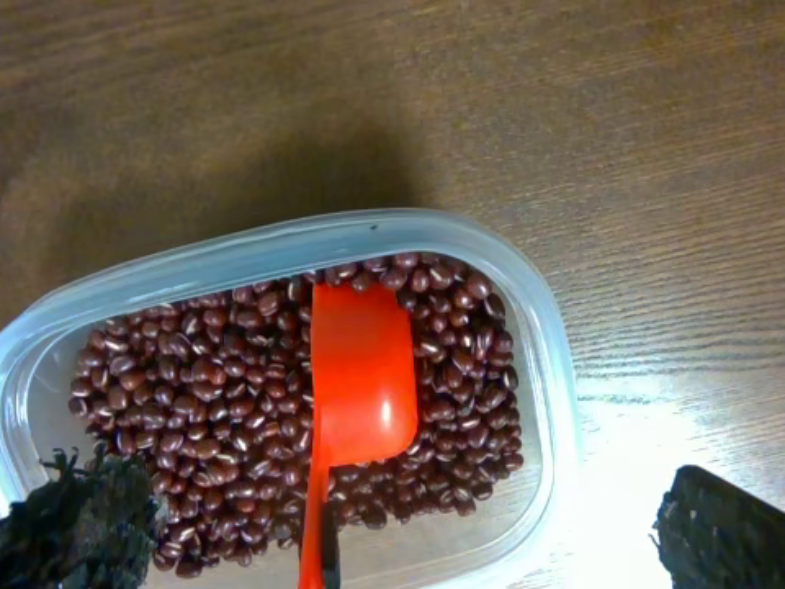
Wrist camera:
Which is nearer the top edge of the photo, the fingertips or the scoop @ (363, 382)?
the scoop @ (363, 382)
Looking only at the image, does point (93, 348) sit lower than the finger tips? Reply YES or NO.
NO
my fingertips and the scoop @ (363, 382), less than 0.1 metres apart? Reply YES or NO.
YES
